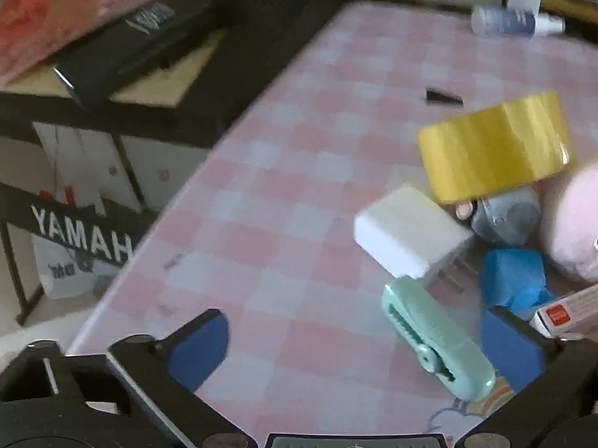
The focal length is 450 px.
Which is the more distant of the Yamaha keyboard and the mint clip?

The Yamaha keyboard

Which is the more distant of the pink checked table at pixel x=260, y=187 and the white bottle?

The white bottle

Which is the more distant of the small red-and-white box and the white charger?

The white charger

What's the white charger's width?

Approx. 5.3 centimeters

